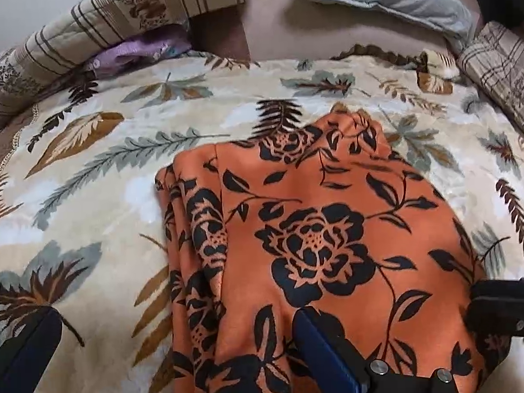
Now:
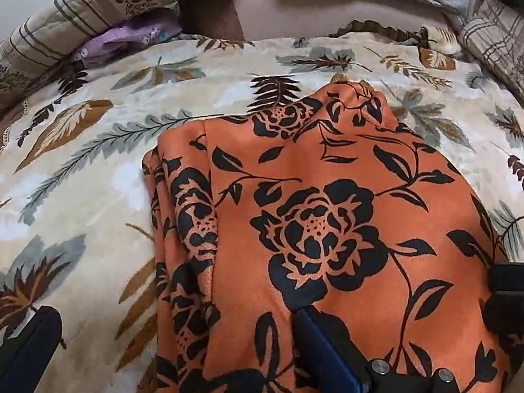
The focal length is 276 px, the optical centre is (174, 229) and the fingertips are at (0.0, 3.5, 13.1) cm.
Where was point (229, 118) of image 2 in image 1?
[237, 142]
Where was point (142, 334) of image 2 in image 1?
[156, 334]
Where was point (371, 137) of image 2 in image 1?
[365, 166]
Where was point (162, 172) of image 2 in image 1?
[178, 189]
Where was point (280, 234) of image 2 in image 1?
[282, 243]
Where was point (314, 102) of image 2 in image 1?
[315, 130]
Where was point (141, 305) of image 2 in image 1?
[155, 308]
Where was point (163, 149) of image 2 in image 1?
[179, 169]
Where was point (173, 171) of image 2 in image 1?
[189, 190]
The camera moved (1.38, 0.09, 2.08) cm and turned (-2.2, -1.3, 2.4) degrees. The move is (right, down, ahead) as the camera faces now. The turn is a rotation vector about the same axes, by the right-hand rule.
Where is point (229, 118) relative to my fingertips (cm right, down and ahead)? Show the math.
Match in image 1: (237, 142)
Lens distortion: too large to triangulate
Depth by eye: about 20.3 cm
Right of the camera: about 4.3 cm
Down from the camera: about -8.8 cm
From the fingertips = (right, down, depth) - fingertips = (4.3, -8.8, 20.3) - (0.0, 3.5, 13.1) = (4.3, -12.3, 7.2) cm
Between the fingers? no
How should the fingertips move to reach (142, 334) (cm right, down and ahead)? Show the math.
Match in image 1: (156, 334)
Lens distortion: small
Corrected for the turn = (156, 334) rotated by (2.2, 1.3, -2.4) degrees = (167, 322)
Parallax in x = 167 - 142 = 25 px
Pixels from centre = 167 - 174 = -7 px
Depth = (focal length * move right - pixels from centre * move ahead) / parallax = (276 * 1.38 - (-7) * 2.08) / 25 = (380.88 - (-14.56)) / 25 = 395.44 / 25 = 15.8 cm
Right of the camera: about -1.9 cm
Down from the camera: about 6.4 cm
From the fingertips = (right, down, depth) - fingertips = (-1.9, 6.4, 15.8) - (0.0, 3.5, 13.1) = (-1.9, 2.9, 2.7) cm
Between the fingers? no
